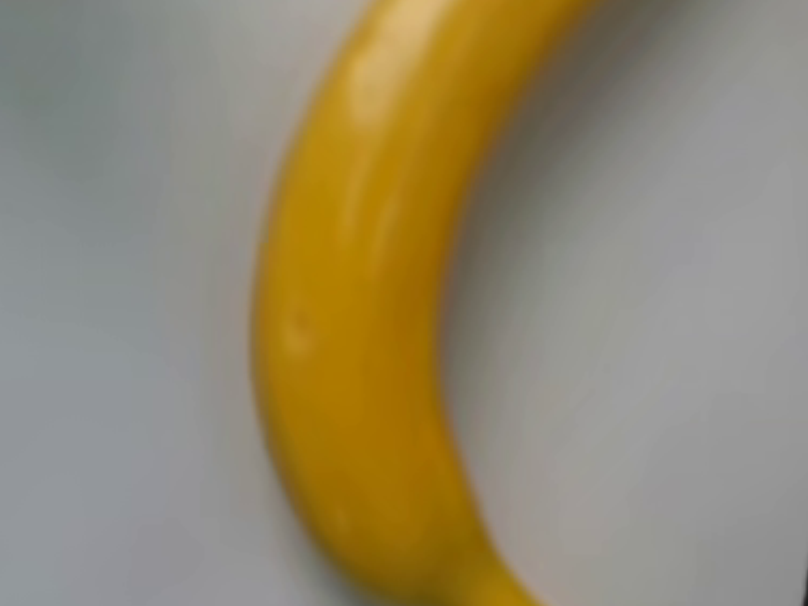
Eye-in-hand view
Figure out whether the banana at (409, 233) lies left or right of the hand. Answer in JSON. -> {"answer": "right"}
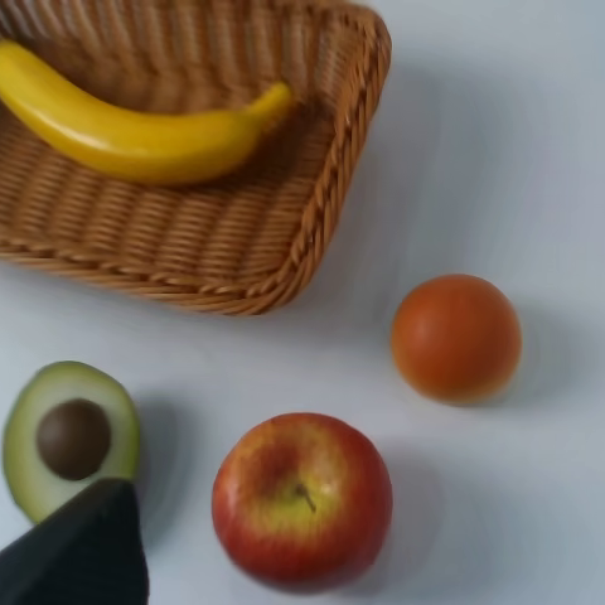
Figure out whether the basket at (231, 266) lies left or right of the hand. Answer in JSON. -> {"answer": "left"}
